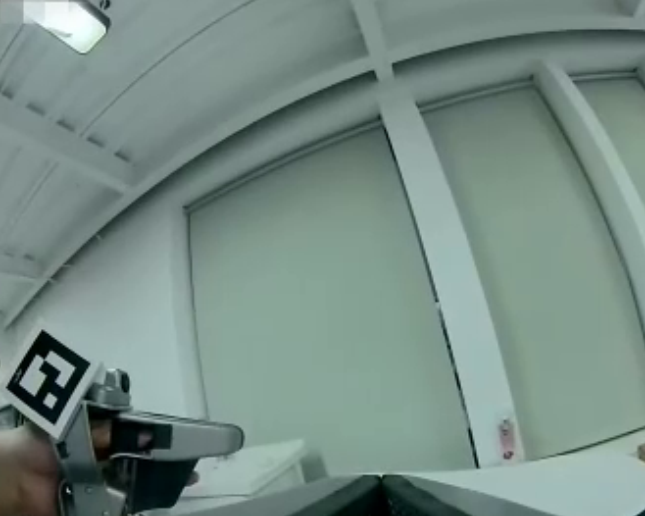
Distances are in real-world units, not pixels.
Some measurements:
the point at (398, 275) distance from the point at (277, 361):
0.90 meters
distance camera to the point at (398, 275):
1.60 meters
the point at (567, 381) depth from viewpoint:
1.06 meters
